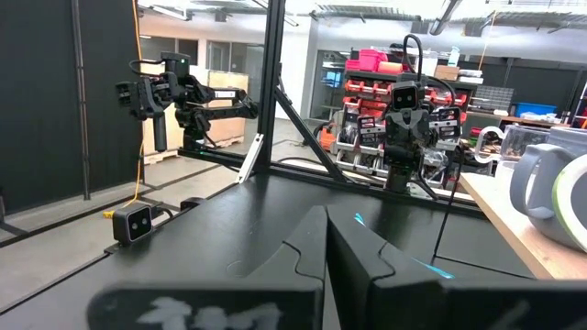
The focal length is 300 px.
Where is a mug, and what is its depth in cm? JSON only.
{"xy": [555, 154], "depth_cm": 22.4}
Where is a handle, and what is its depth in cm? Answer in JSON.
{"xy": [535, 152], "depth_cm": 22.5}
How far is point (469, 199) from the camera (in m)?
0.733
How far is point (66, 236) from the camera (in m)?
1.856
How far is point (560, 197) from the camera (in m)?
0.178
